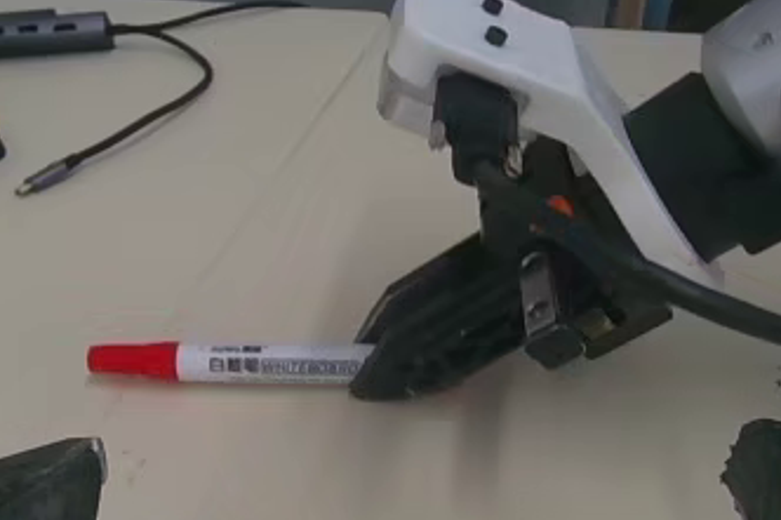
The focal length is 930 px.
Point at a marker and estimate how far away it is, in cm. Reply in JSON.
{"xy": [163, 361], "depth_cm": 31.6}
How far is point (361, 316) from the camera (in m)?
0.342
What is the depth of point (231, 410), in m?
0.308
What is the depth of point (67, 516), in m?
0.092
